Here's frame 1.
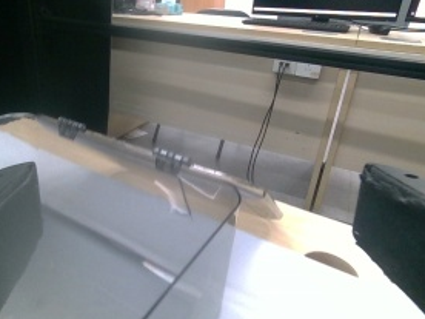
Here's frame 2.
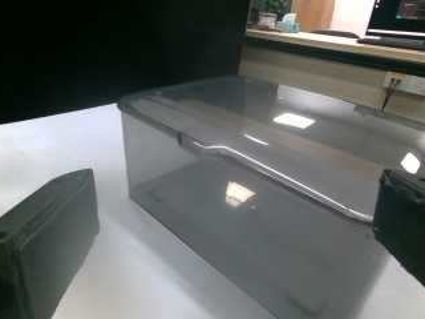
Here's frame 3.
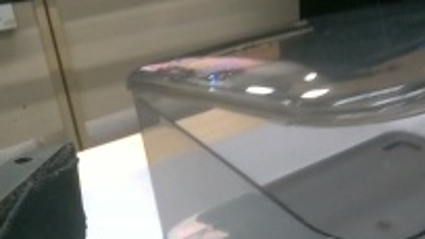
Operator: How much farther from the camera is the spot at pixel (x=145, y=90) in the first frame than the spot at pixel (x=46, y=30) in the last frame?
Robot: 28.6 cm
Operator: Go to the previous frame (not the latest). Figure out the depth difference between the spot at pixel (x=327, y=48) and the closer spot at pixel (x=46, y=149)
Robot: 67.5 cm
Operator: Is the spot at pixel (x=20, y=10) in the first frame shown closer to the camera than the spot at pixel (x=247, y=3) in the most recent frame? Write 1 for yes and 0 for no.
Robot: 1
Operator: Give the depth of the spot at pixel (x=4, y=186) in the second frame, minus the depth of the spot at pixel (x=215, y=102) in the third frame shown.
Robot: 10.6 cm
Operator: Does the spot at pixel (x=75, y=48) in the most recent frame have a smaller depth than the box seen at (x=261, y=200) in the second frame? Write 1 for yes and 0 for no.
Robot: 0
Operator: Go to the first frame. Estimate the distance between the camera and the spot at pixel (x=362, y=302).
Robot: 27.1 cm
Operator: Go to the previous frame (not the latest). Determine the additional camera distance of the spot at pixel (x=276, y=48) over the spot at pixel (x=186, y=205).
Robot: 93.3 cm
